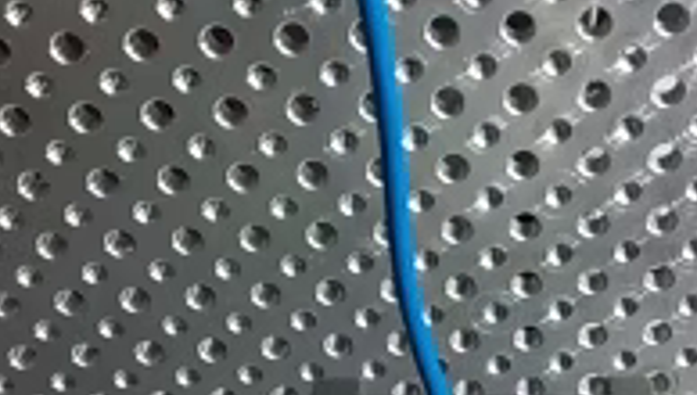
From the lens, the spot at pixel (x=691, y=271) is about 31 centimetres away.
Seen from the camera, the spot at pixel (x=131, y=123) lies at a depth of 31 centimetres.
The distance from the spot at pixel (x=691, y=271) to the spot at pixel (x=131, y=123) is 17 centimetres.
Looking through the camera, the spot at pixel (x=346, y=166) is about 31 centimetres away.
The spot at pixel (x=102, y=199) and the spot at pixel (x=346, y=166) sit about 7 centimetres from each other.
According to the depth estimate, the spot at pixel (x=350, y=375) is 34 centimetres from the camera.
